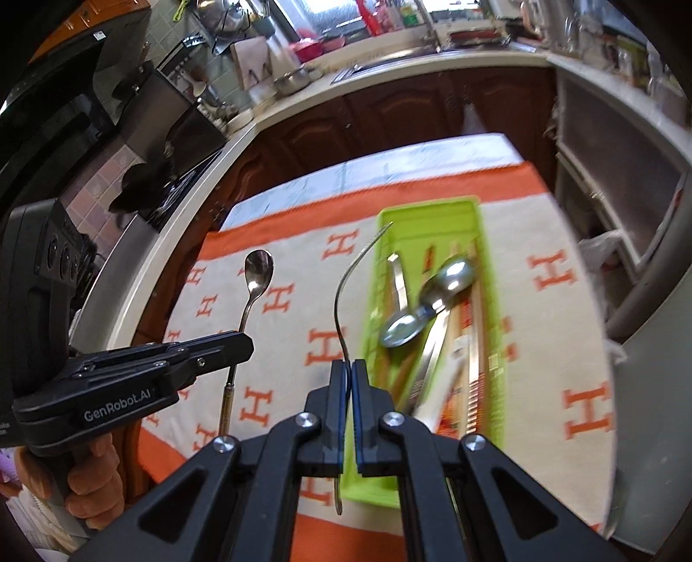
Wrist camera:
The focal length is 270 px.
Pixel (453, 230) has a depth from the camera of 29.8 cm.
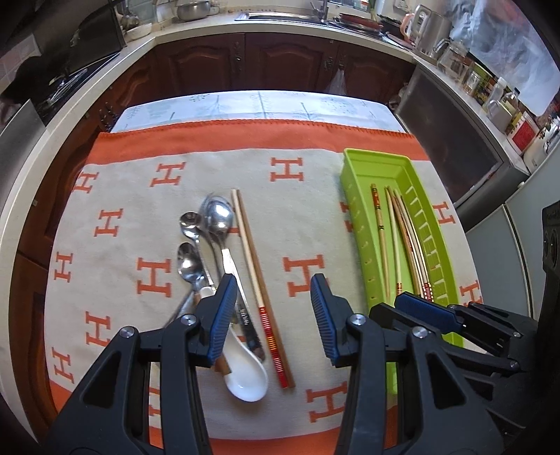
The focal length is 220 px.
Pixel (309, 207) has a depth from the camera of 27.3 cm.
